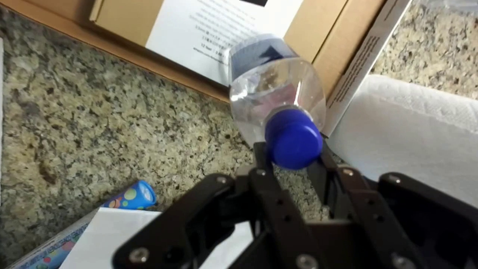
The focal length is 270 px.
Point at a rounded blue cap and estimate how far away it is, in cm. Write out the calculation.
Position in the image: (294, 138)
Endpoints: (273, 114), (308, 165)
Size in the image = sqrt((308 - 273)^2 + (165 - 114)^2) = 62 px
Actual size ≈ 3.6 cm
Distance from the camera = focal length * actual size / size in the image = 270 * 3.6 / 62 = 15.7 cm
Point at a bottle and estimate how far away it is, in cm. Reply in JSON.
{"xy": [273, 85], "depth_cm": 18.4}
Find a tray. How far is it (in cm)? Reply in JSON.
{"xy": [149, 59], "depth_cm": 28.9}
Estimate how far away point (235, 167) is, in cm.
38.8
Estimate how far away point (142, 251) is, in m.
0.080
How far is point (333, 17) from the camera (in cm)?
33.3
